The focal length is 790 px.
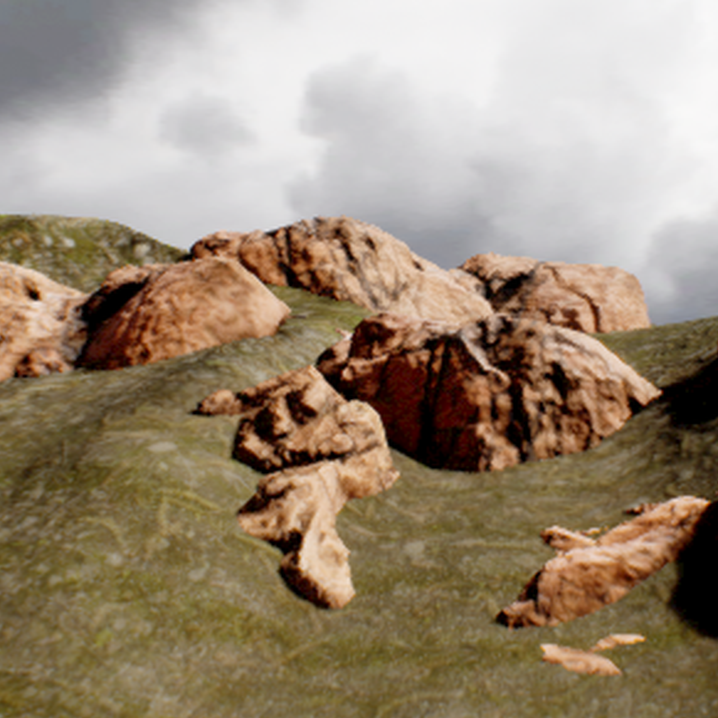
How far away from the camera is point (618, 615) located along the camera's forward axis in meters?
16.5

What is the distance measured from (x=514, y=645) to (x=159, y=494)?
34.4ft

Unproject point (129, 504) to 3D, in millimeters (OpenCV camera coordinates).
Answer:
(-5725, 3593, 21963)

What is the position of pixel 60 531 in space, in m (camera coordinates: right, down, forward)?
(-7.11, 4.06, 21.16)

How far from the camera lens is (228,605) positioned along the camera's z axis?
740 inches

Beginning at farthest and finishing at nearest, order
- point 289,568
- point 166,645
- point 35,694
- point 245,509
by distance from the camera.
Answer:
1. point 245,509
2. point 289,568
3. point 166,645
4. point 35,694

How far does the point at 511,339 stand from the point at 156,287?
59.0 ft

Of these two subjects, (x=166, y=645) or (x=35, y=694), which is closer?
(x=35, y=694)

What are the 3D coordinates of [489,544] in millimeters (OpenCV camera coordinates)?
(3612, 4808, 21467)

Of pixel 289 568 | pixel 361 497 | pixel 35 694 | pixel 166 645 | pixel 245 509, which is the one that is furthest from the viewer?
pixel 361 497

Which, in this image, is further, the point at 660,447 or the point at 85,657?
the point at 660,447

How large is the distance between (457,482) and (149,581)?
10809 mm

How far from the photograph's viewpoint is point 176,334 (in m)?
36.4

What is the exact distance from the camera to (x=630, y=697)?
1375 centimetres

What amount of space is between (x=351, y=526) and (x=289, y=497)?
2016 mm

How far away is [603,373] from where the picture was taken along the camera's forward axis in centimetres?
2967

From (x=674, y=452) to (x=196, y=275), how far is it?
23.5 meters

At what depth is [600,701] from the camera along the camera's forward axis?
13.9 metres

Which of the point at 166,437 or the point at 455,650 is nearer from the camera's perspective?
the point at 455,650

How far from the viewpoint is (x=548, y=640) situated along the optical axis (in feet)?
53.5

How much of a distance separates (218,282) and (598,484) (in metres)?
20.8

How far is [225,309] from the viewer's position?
37.7m

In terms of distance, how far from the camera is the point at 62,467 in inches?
953
